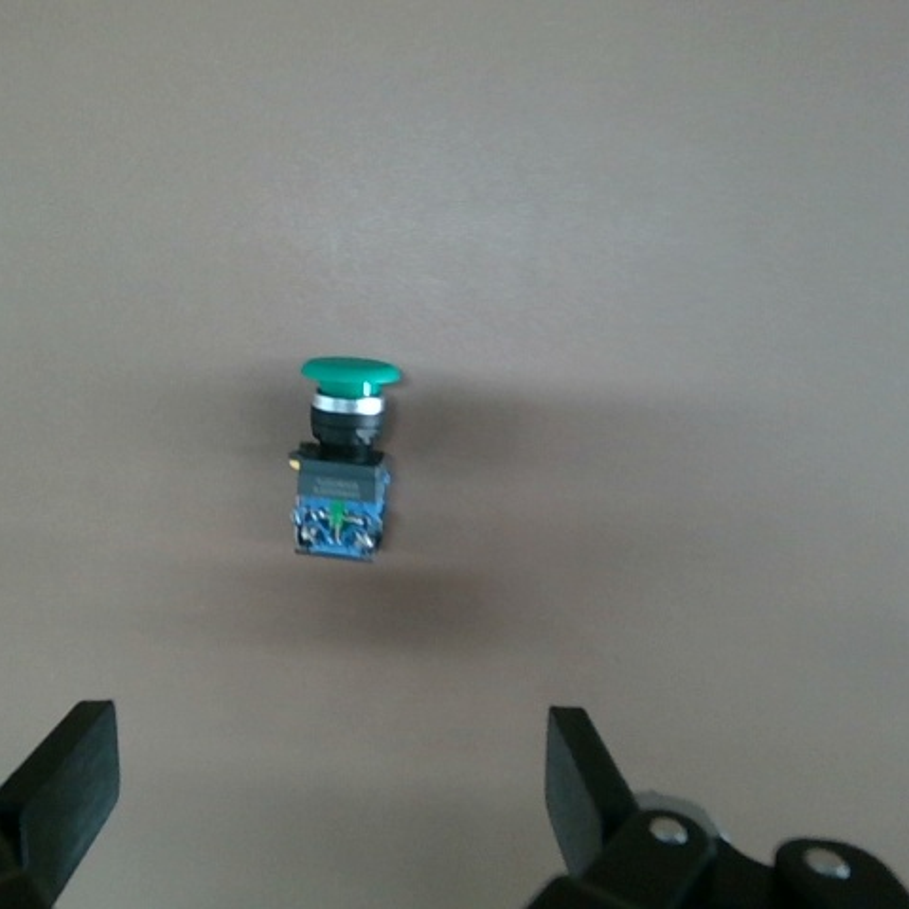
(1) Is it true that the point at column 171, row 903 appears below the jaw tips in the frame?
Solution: Yes.
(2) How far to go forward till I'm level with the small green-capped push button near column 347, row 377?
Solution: 12.1 centimetres.
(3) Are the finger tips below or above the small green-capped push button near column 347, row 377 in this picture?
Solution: Below.
